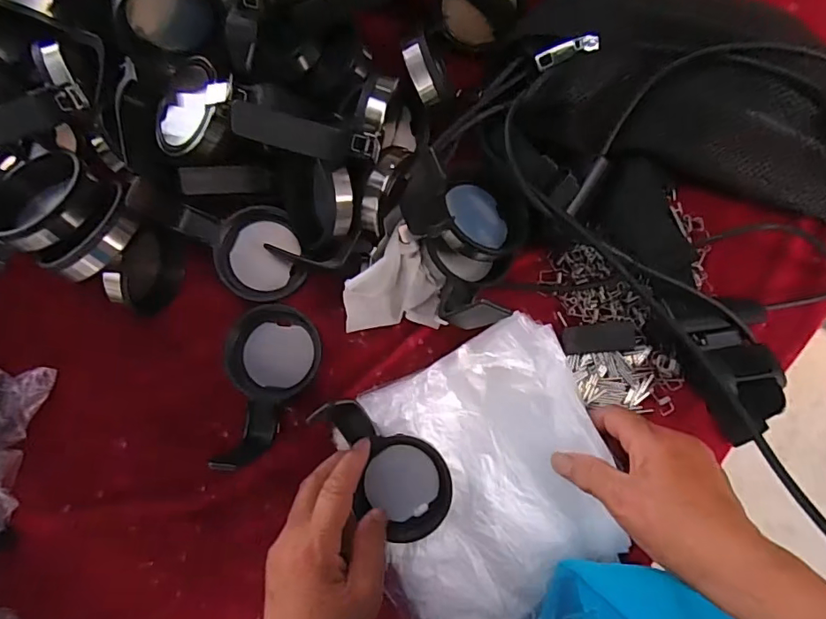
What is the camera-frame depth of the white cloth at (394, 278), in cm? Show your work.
Opposite edges: (399, 224), (398, 324)
Physical size across the line of sight ≈ 7.3 cm
Size in pixels = sqrt((399 - 398)^2 + (324 - 224)^2) = 100 px
Focal length ≈ 510 px
Depth = focal length * physical size / size in pixels = 510 * 7.3 / 100 = 37.2 cm
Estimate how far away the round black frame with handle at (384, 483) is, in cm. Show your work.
Opposite edges: (344, 399), (415, 542)
Physical size across the line of sight ≈ 11.4 cm
Size in pixels = sqrt((415 - 344)^2 + (542 - 399)^2) = 160 px
Depth = focal length * physical size / size in pixels = 510 * 11.4 / 160 = 36.3 cm
